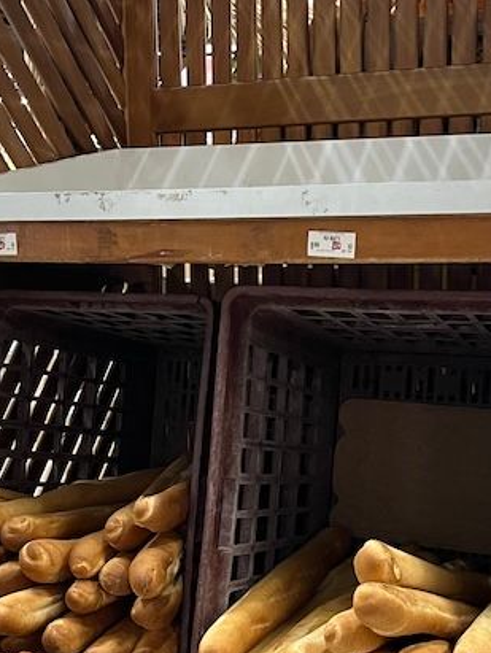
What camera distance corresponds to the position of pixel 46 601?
6.24 feet

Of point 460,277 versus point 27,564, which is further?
point 460,277

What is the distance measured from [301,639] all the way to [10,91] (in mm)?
1307

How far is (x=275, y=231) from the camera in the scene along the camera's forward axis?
5.82 feet

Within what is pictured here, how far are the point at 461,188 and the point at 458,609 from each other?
593 mm

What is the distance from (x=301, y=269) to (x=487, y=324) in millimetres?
639

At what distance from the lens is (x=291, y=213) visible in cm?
174

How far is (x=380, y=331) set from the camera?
2.16 meters

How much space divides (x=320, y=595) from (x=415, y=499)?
0.37 metres

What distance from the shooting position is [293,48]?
2.56 m

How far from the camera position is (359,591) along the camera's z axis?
61.0 inches

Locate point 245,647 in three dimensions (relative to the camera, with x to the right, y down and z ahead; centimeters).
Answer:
(0, 48, 177)

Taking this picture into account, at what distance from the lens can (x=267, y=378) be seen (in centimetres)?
207

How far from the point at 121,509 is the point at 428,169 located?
0.77 metres

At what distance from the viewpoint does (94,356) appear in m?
2.52

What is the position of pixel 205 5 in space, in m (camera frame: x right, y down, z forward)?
(-0.09, -0.70, 2.66)

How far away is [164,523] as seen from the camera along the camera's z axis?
1.92 meters

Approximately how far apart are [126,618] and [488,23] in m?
1.33

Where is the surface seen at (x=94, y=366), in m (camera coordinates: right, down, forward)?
(-0.32, 0.09, 2.54)
